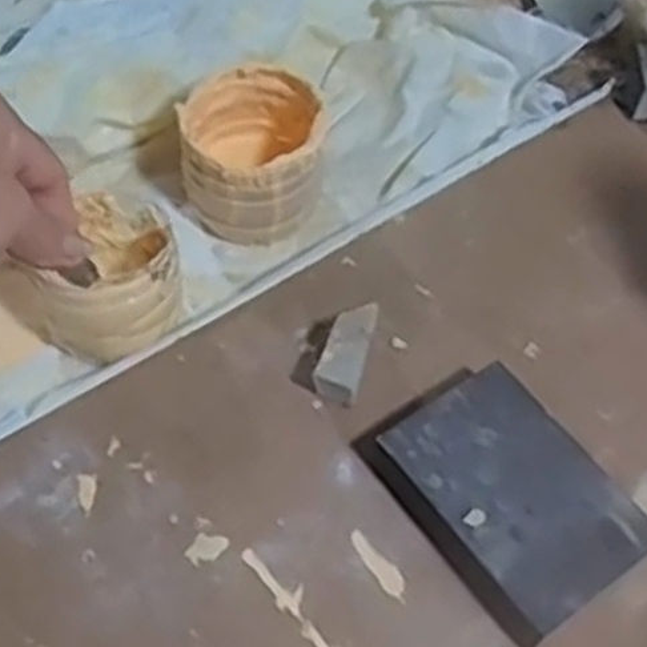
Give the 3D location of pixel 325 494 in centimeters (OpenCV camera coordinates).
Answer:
(0.1, 7.3, 46.0)

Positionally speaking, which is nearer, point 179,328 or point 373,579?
point 373,579

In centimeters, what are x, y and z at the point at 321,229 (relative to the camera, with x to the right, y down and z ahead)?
(-0.1, -4.9, 55.2)

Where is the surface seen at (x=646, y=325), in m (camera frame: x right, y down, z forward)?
(0.154, 0.000, 0.519)

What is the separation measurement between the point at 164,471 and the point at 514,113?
0.938 feet

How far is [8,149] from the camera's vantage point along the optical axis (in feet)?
1.36

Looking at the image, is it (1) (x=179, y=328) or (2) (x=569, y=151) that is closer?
(1) (x=179, y=328)

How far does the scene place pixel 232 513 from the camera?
1.480 ft

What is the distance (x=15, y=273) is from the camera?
534mm

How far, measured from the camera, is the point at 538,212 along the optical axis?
1.784 feet

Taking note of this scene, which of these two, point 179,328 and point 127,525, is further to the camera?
point 179,328

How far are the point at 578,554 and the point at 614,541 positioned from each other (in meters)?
0.02

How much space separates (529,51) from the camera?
608mm

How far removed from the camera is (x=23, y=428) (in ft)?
1.55

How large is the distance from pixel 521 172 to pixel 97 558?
290 millimetres

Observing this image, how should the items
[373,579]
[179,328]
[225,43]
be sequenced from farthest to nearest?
1. [225,43]
2. [179,328]
3. [373,579]

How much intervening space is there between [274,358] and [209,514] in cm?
8.3

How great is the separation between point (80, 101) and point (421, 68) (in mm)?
193

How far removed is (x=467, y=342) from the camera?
0.50 m

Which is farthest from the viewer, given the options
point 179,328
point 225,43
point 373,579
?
point 225,43

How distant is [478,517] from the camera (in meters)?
0.43

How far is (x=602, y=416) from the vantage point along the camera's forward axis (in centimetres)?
49.4

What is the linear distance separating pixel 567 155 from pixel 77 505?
31.0cm
